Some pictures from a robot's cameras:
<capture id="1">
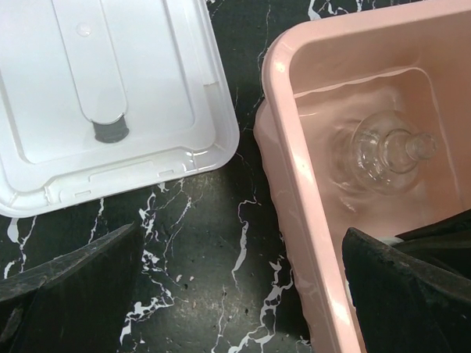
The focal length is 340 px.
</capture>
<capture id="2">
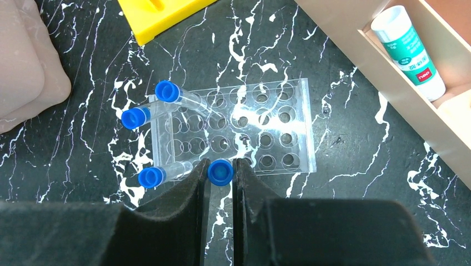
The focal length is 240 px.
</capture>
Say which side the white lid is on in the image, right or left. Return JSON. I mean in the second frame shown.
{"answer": "right"}
